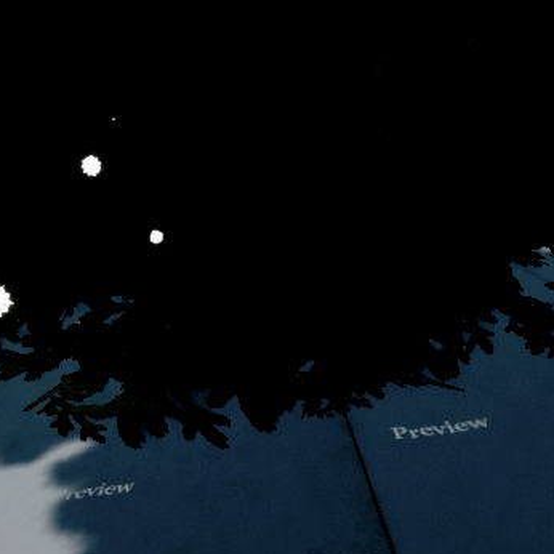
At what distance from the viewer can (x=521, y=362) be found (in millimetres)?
4296

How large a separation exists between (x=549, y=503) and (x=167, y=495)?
2.35m

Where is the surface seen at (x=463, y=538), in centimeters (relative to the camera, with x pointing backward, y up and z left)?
(-260, -139, -97)

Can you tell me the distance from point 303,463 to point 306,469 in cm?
8

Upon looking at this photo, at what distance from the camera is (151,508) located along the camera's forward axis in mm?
3298

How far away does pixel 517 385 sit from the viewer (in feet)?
13.0

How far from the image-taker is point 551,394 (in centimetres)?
380

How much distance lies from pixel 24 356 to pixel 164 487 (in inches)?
62.3

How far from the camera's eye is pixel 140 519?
3179 mm

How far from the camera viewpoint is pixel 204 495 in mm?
3364

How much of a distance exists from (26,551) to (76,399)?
5.91ft

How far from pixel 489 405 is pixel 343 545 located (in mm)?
1607

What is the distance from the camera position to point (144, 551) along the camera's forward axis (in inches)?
114

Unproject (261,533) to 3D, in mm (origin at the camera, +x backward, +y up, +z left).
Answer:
(-2943, -1597, 96)

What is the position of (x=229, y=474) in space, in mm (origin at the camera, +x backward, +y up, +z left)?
(-3542, -1466, 351)

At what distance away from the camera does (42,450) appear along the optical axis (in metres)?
4.18

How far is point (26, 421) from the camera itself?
471 centimetres
